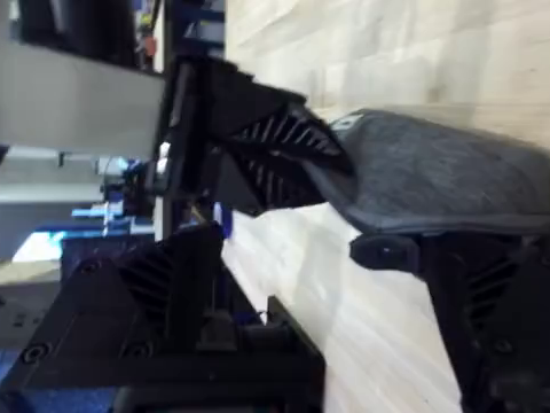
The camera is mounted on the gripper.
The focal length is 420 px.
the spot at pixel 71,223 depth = 635 cm
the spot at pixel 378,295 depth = 37 cm
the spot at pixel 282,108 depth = 27 cm
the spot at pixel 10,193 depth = 618 cm
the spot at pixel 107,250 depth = 183 cm
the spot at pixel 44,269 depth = 328 cm
